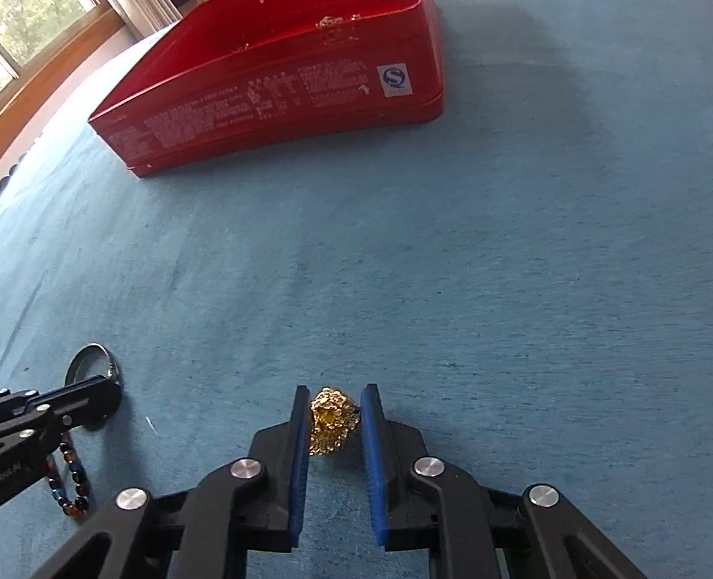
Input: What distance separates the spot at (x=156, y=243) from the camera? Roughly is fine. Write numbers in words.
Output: two hundred eight millimetres
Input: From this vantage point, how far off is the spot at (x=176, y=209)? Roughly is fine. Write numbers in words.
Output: two hundred eighteen millimetres
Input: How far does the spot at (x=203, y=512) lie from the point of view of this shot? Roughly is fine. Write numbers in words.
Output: sixty-two millimetres
